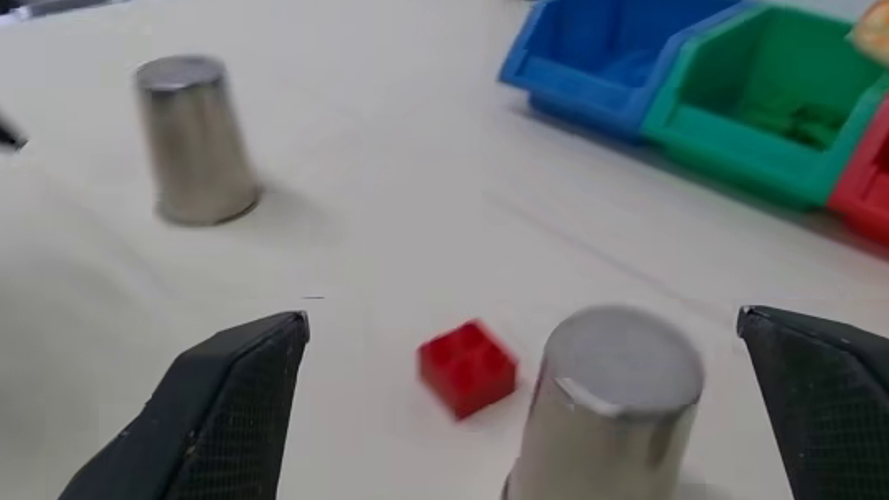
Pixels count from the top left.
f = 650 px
Identify the smaller object in real life: the cup or the block at (x=469, y=365).
A) the block B) the cup
Answer:
A) the block
From the block at (x=469, y=365), in which camera directions and by how much does the cup at (x=599, y=438) lie? Left/right, up/down, forward/back please.
A) 3.6 centimeters to the right / 0.9 centimeters down / 8.3 centimeters back B) 3.6 centimeters to the left / 0.9 centimeters down / 8.3 centimeters back
Answer:
A) 3.6 centimeters to the right / 0.9 centimeters down / 8.3 centimeters back
